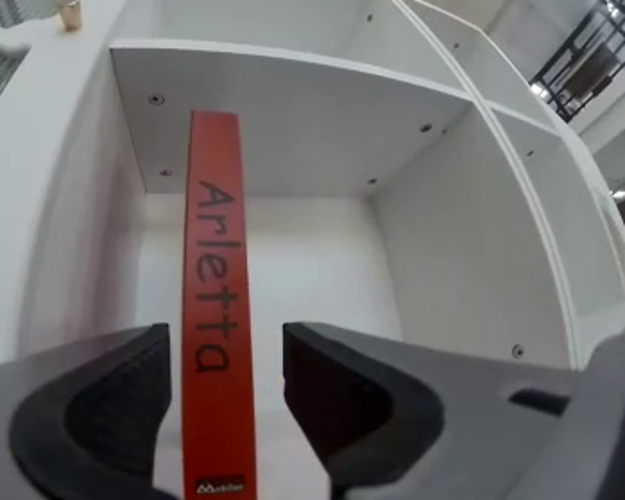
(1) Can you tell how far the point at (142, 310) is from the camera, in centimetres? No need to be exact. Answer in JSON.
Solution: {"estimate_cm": 30}
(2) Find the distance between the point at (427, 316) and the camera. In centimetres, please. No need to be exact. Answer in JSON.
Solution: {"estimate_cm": 39}
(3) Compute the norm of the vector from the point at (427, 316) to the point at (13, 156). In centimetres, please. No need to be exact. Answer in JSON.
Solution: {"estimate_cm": 46}
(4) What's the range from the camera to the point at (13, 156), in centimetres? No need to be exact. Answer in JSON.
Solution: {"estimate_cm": 7}
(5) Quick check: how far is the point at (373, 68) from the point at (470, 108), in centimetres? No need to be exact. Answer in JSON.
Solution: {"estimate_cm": 15}
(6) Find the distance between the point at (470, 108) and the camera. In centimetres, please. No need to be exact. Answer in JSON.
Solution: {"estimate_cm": 29}
